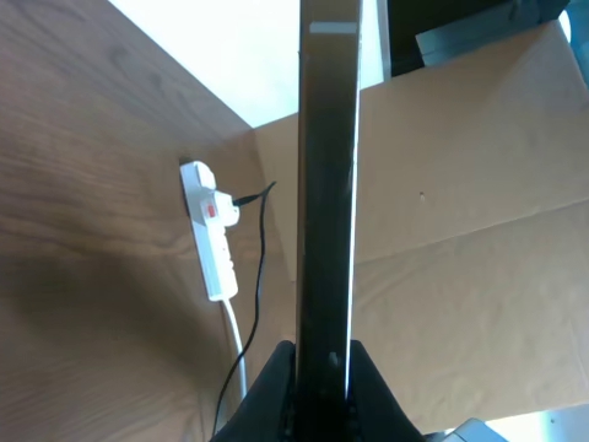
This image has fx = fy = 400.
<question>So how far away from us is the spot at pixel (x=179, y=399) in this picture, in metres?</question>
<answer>0.446m.</answer>
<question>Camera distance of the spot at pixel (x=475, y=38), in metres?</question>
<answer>0.918m.</answer>
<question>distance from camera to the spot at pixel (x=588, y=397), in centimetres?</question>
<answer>77.3cm.</answer>
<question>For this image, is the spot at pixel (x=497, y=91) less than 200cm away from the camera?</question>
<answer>Yes.</answer>
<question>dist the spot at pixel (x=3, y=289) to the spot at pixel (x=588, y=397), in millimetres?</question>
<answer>991mm.</answer>
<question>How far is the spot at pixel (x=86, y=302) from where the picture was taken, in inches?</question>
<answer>14.2in.</answer>
